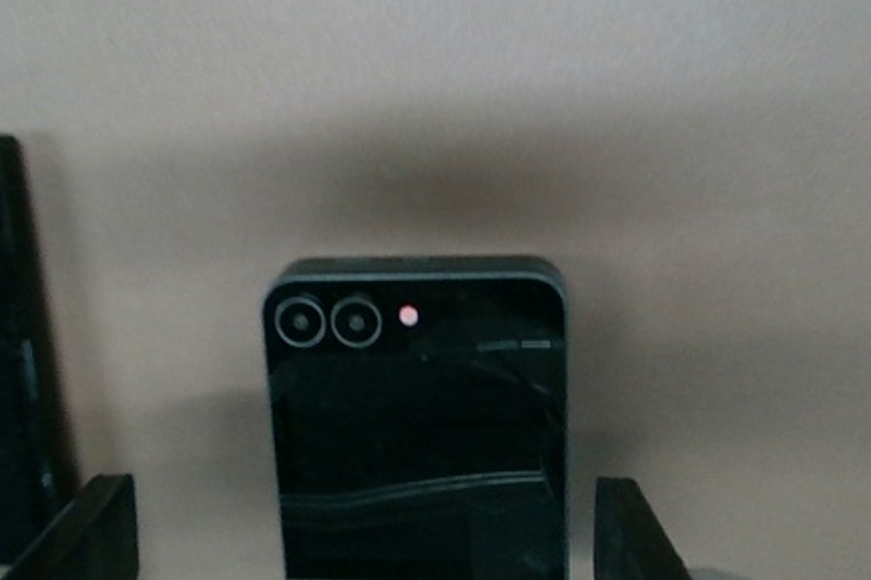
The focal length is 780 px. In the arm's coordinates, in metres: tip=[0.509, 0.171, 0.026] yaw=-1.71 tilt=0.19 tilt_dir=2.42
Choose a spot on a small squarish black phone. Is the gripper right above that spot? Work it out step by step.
Small squarish black phone: at (416, 372)
Spot straight below the gripper: (381, 440)
Gap right in the image ≈ 0.009 m
Gap up in the image ≈ 0.017 m
Image right, in the arm's axes = (cos(yaw), sin(yaw)) = (cos(-1.71), sin(-1.71)) = (-0.139, -0.990)
Image up, in the arm's axes = (-sin(yaw), cos(yaw)) = (0.990, -0.139)
Move = gap right × image right + gap up × image up = 0.009 × (-0.139, -0.990) + 0.017 × (0.990, -0.139) = (0.016, -0.011) m
Target = tip + move = (0.509, 0.171) + (0.016, -0.011) = (0.525, 0.160) m
Length of the move = √(0.016² + (-0.011)²) = 0.019 m
Lined up (within 0.02 m)? 0.019 < 0.02, so yes
